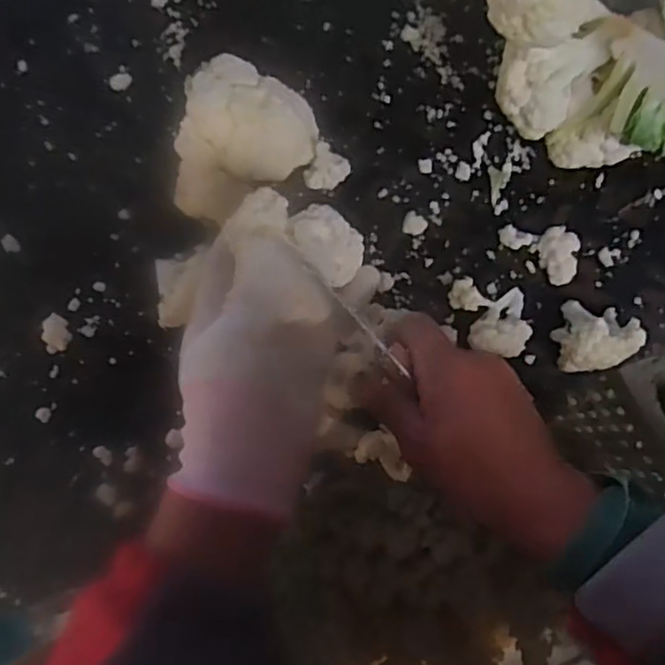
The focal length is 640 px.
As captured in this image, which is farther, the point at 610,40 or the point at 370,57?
the point at 370,57

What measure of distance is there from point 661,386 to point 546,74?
537 millimetres

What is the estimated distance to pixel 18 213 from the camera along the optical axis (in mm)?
453

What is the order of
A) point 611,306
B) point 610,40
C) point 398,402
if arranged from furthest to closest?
point 611,306 > point 610,40 > point 398,402

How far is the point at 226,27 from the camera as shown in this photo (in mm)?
459

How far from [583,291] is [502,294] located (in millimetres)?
53

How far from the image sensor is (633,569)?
26.6 cm

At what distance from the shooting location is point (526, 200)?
16.91 inches

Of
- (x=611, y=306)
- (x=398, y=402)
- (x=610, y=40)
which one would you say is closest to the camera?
(x=398, y=402)

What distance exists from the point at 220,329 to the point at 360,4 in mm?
264

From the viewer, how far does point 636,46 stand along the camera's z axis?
36.0cm

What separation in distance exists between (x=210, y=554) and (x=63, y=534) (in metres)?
0.196

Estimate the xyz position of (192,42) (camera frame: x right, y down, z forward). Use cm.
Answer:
(-9.0, -18.4, 45.8)

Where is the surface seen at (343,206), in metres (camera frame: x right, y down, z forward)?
(0.009, -0.078, 0.434)

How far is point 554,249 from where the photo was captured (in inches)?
16.44

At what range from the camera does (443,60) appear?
44.4 centimetres

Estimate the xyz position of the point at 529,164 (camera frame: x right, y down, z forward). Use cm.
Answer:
(13.0, -10.5, 43.2)

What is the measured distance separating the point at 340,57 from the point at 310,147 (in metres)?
0.076

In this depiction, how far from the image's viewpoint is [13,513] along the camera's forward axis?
1.408 feet

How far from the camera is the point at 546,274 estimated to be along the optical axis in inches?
16.57

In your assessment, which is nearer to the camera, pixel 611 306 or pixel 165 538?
pixel 165 538

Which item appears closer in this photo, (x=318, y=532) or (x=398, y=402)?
(x=398, y=402)

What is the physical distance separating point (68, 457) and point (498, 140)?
13.89 inches
